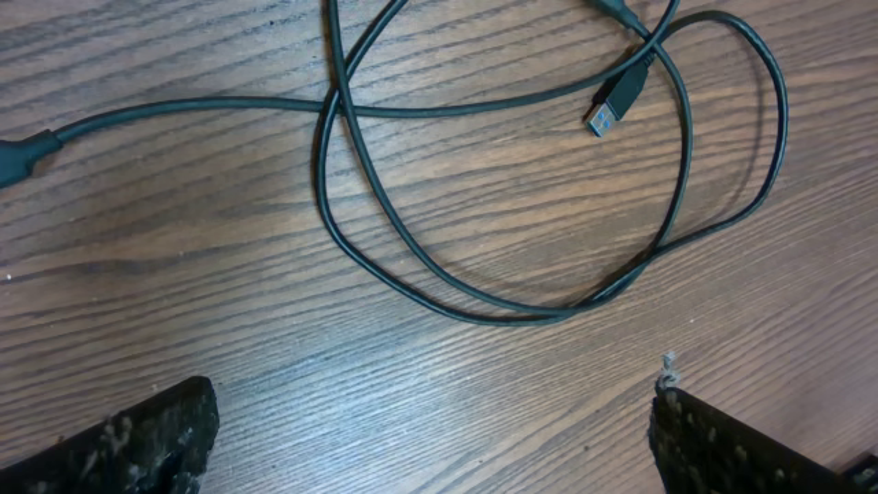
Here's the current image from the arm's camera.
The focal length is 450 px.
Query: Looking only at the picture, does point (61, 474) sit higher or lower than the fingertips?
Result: Lower.
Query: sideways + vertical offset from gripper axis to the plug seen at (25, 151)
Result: Left 5.5 inches / up 1.4 inches.
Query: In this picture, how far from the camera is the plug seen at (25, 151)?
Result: Roughly 5.9 inches.
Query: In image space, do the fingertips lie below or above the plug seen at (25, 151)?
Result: Below.
